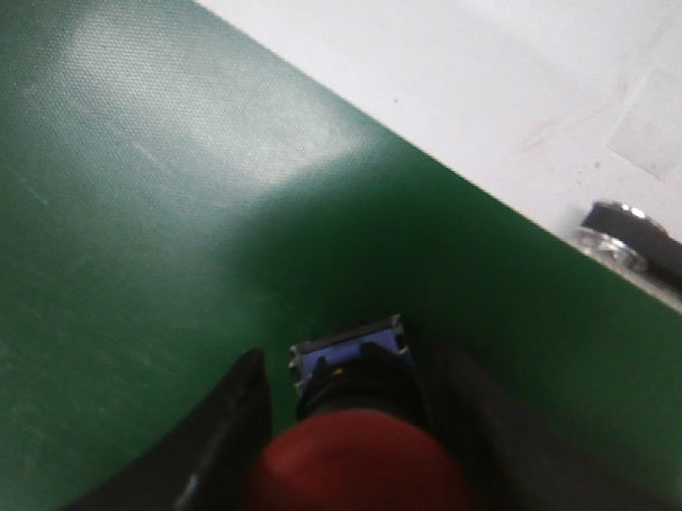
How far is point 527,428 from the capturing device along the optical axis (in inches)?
3.20

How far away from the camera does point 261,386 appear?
4.02 inches

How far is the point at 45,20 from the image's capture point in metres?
0.15

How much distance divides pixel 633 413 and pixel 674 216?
10.7 cm

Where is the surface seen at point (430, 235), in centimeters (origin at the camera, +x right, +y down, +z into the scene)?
(2.6, -0.6, 16.0)

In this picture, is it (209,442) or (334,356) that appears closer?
(209,442)

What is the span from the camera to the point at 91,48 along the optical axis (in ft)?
0.50

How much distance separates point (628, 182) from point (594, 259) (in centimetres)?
8.8

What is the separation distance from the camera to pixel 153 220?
6.15 inches

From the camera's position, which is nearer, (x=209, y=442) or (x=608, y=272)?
(x=209, y=442)

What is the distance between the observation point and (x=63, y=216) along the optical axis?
15.5 centimetres

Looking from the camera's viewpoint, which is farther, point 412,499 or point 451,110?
point 451,110

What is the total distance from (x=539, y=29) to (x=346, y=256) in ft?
0.47

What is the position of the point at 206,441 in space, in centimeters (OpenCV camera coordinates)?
(-1.9, 2.6, 8.0)

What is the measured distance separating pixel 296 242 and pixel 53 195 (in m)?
0.07

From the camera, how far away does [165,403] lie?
15.9cm

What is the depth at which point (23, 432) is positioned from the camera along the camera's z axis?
0.16 meters

